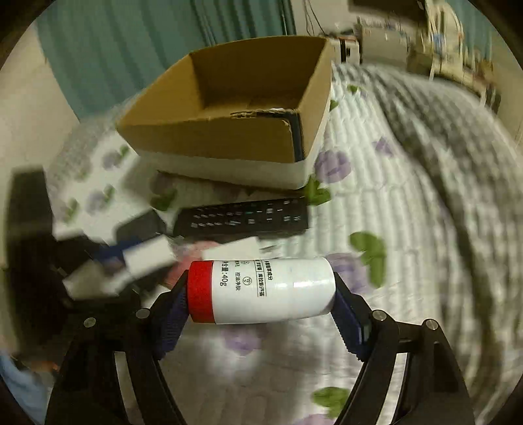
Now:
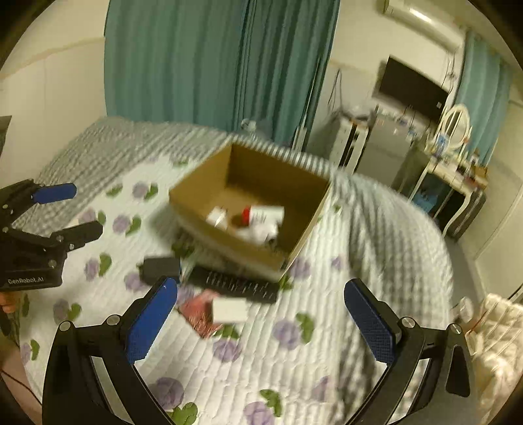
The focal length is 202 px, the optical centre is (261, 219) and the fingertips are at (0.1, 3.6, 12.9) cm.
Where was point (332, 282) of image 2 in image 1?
[388, 172]
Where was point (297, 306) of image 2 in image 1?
[347, 225]
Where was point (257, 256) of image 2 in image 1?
[252, 147]
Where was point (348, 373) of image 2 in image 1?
[456, 322]
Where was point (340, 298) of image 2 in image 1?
[410, 194]
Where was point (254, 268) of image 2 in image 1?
[257, 178]
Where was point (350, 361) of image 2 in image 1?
[455, 300]
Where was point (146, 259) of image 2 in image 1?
[120, 227]
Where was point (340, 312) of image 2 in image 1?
[418, 216]
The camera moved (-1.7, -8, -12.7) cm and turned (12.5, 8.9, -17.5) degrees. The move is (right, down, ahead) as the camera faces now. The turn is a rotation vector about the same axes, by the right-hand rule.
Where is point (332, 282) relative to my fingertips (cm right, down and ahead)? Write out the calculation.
Same point in image 1: (388, 172)
Lens distortion: too large to triangulate
Depth by eye ≈ 32.1 cm
Right of the camera ≈ 12.3 cm
Down from the camera ≈ 10.8 cm
Offset = (right, down, depth) − fingertips = (12.3, 10.8, 32.1) − (0.1, 3.6, 12.9) = (12.2, 7.2, 19.2) cm
Would the fingertips close on that exact spot? no
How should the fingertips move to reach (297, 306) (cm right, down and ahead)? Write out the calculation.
Same point in image 1: (347, 225)
Lens distortion: too large to triangulate
Depth by eye ≈ 30.2 cm
Right of the camera ≈ 5.9 cm
Down from the camera ≈ 14.1 cm
Offset = (right, down, depth) − fingertips = (5.9, 14.1, 30.2) − (0.1, 3.6, 12.9) = (5.8, 10.5, 17.3) cm
Would the fingertips close on that exact spot? no
